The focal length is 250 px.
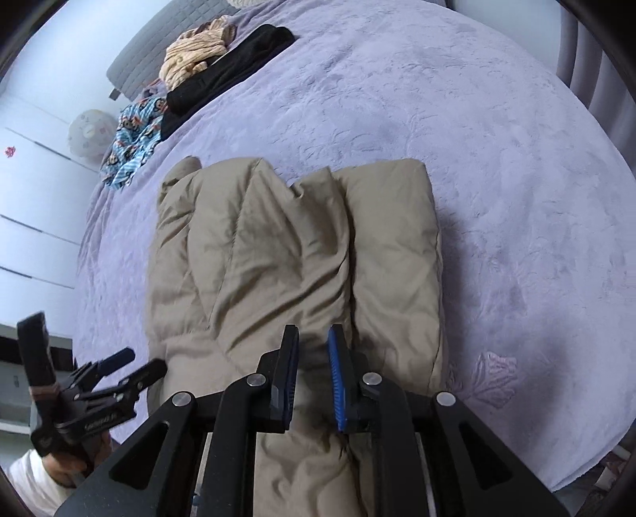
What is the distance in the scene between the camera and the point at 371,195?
0.147 metres

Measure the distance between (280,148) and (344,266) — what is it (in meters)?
0.275

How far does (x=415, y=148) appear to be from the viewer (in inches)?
9.35

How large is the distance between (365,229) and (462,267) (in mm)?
102

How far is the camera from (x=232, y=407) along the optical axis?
6.2cm

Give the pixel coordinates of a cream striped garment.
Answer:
(195,55)

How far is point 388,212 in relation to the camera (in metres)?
0.137

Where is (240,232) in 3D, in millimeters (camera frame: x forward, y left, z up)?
(150, 45, 24)

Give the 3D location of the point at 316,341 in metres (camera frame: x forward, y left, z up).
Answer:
(0.126, -0.003, -0.038)

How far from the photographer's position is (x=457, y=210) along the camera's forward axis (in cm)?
19.3

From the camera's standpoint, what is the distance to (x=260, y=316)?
0.138m

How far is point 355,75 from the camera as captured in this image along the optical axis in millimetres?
316

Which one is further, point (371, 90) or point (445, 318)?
point (371, 90)

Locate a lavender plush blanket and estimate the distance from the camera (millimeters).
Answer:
[496,167], 177 millimeters

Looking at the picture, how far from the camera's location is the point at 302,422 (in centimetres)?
10.7

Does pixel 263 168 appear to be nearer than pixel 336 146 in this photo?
Yes

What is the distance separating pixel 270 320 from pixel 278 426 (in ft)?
0.257

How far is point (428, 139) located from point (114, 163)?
1078 millimetres

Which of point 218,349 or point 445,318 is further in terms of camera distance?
point 445,318
